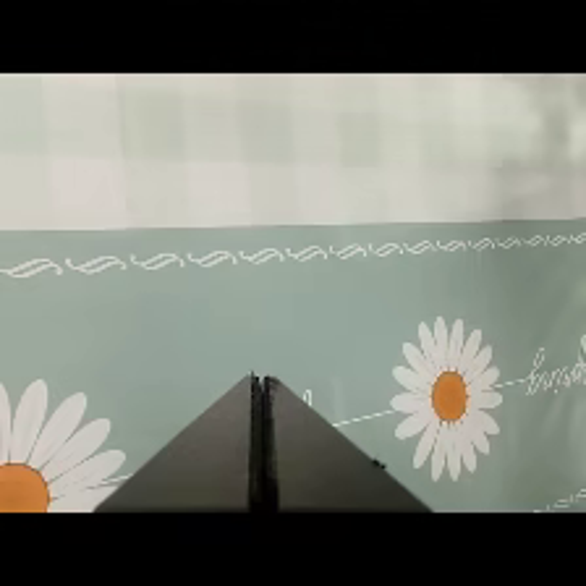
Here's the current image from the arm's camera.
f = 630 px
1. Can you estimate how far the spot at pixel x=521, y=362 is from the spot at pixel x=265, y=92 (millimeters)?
about 306 mm
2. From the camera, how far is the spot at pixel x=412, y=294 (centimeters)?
about 45.8 cm
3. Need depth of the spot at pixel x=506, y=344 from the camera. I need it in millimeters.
about 513 mm
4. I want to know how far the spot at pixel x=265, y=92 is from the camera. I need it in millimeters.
about 400 mm
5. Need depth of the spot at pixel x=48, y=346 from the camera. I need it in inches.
about 12.5 in
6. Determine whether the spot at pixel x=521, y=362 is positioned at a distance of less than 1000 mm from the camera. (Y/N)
Y
